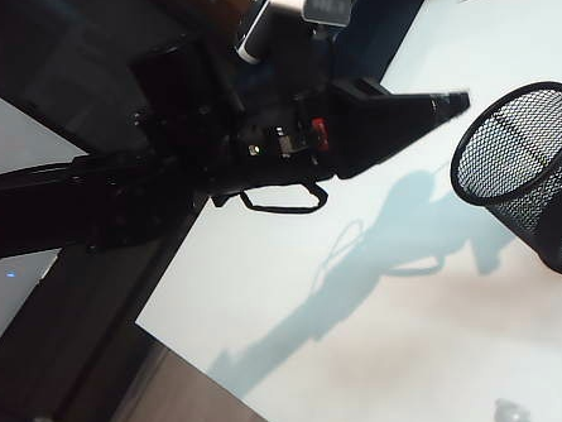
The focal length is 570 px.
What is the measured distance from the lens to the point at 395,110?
342 millimetres

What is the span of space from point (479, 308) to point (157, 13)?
274.2 centimetres

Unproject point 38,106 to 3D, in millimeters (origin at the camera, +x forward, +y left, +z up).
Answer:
(2625, 1047, 453)

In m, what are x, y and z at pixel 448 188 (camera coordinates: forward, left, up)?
(0.528, -0.158, 0.021)

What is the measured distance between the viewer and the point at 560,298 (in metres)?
0.368

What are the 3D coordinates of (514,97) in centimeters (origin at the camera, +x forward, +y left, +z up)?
(36.5, -15.3, 7.4)

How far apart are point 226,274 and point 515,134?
539 millimetres

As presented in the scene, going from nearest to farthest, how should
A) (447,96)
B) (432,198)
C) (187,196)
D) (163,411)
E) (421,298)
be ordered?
(447,96)
(187,196)
(421,298)
(432,198)
(163,411)

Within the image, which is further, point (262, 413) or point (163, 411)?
point (163, 411)

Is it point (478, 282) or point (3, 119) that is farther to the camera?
point (3, 119)

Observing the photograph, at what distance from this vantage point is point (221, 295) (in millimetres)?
812

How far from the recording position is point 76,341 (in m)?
2.593

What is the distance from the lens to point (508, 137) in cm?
37.9

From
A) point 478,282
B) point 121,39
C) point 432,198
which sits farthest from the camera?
point 121,39

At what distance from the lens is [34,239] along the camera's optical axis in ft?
1.313

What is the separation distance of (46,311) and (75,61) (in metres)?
1.108

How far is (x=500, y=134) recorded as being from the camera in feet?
1.242

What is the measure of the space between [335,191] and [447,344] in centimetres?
31.5

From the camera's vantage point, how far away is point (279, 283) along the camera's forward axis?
69.6 centimetres

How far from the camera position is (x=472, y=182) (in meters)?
0.372

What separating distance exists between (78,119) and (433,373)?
2.552m

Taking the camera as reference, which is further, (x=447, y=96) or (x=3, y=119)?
(x=3, y=119)

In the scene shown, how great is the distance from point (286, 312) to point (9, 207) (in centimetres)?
33.2
